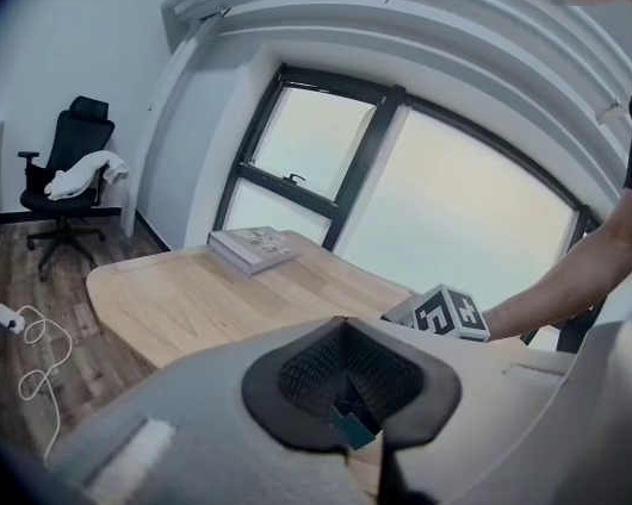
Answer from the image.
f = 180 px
what depth is the spot at pixel [357, 160] at
Use mm. Just the number.
955

From where the camera stands, is the spot at pixel [495, 167] or the spot at pixel [429, 307] closer?
spot at pixel [429, 307]

Next, the distance between the spot at pixel [429, 307] and the spot at pixel [437, 118]. Use mm. Just the number.
1234

From the camera, how far is the spot at pixel [437, 118]? Use mm. Just the number.
781

